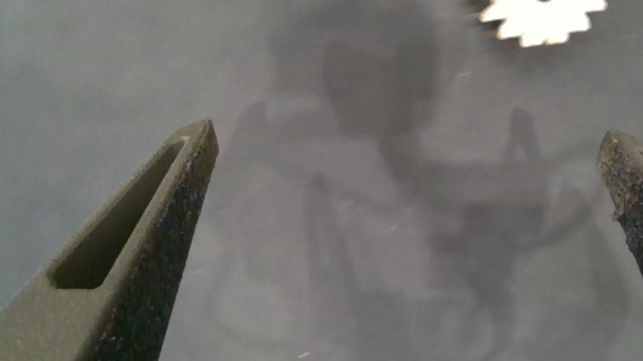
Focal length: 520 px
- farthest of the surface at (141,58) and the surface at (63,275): the surface at (141,58)
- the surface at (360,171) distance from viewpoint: 21 centimeters
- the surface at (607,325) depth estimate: 22 centimeters
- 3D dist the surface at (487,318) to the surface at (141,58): 18 centimeters
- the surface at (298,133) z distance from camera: 20 centimeters
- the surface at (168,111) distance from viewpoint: 20 centimeters
